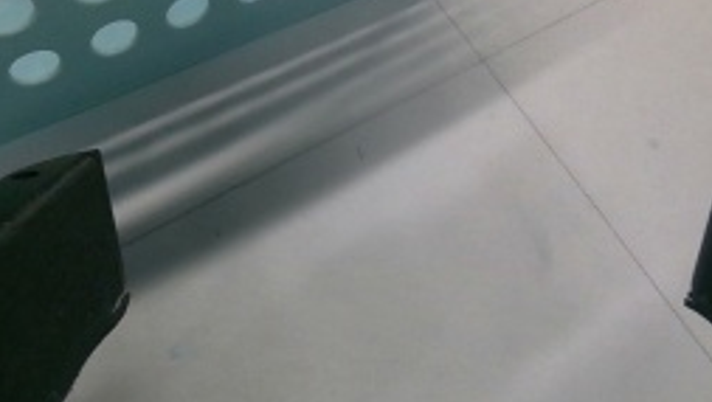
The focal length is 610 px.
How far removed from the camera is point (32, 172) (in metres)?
0.08

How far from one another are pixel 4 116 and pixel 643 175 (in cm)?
14.4

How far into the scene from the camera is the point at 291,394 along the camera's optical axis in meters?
0.12

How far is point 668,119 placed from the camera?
16.0cm

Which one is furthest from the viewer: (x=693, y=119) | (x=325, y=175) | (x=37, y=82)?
(x=693, y=119)

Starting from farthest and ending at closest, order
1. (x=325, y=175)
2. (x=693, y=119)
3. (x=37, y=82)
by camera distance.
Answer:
(x=693, y=119)
(x=325, y=175)
(x=37, y=82)

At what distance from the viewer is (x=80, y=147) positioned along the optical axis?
0.433 ft

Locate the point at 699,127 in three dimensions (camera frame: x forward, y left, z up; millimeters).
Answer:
(160, -90, 19)

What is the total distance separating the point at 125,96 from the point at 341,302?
0.217ft

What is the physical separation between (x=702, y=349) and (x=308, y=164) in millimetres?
99

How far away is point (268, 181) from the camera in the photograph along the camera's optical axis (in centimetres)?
13.6

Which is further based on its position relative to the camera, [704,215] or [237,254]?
[704,215]

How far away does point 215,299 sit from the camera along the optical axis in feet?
0.41

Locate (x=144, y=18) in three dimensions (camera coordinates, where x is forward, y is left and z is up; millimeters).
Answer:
(117, 40, 34)

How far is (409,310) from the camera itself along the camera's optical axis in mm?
129

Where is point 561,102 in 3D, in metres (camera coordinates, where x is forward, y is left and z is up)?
(0.156, -0.052, 0.025)

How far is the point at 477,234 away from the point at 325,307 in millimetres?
39

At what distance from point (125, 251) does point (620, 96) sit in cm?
12.7

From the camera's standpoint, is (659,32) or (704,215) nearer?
(704,215)

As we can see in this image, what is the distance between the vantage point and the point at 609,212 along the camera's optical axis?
5.76 inches

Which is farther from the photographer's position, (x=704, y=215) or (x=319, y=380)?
(x=704, y=215)

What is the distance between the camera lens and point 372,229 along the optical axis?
0.14 meters

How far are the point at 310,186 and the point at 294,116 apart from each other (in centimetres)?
1.8
